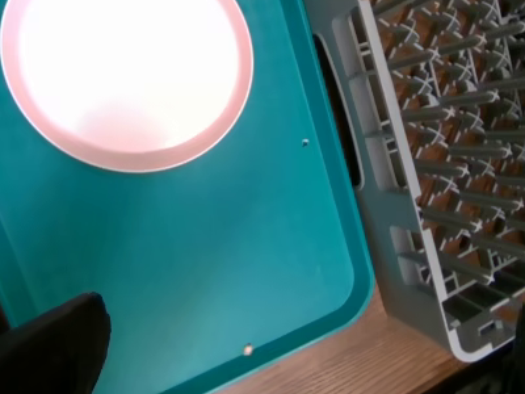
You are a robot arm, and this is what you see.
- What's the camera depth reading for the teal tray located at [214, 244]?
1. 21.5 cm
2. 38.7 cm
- 2.
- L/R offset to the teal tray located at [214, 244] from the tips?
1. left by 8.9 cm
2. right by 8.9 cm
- 1.
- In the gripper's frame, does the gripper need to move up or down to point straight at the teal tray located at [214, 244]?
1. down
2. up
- 1.
